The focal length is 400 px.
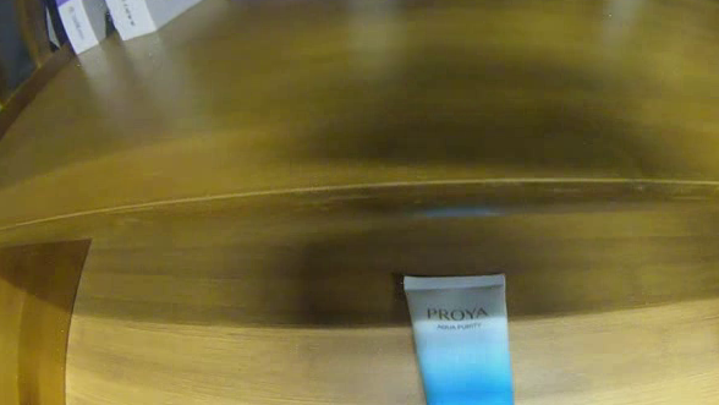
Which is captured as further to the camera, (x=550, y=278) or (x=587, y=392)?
(x=550, y=278)

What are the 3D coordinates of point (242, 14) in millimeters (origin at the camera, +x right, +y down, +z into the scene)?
(-69, -113, 183)

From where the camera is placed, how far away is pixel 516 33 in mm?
129

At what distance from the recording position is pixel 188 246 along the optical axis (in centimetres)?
23.1

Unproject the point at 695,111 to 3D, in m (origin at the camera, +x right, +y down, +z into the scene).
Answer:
(0.103, -0.040, 0.093)

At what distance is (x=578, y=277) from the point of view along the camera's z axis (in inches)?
7.02

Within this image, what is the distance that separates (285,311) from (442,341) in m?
0.082

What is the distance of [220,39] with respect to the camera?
164 mm

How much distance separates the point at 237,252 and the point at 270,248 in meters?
0.021

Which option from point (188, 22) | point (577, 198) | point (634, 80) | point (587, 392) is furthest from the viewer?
point (188, 22)

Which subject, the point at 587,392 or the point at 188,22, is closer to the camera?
the point at 587,392

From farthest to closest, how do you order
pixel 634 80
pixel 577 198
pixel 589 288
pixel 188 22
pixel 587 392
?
pixel 188 22 > pixel 589 288 > pixel 587 392 > pixel 634 80 > pixel 577 198

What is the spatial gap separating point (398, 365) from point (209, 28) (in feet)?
0.701

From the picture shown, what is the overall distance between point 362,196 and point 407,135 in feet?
0.071

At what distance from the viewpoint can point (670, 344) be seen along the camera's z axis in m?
0.145

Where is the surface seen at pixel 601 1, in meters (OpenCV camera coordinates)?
(0.107, -0.123, 0.151)

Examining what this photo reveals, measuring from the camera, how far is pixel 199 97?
13.3 cm

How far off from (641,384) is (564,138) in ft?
0.494

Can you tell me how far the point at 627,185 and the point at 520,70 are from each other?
0.056 metres

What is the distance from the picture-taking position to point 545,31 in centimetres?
13.0

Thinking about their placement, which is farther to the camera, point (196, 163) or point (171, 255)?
point (171, 255)

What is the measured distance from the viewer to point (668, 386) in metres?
0.132

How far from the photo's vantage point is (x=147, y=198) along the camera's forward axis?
10.6 cm
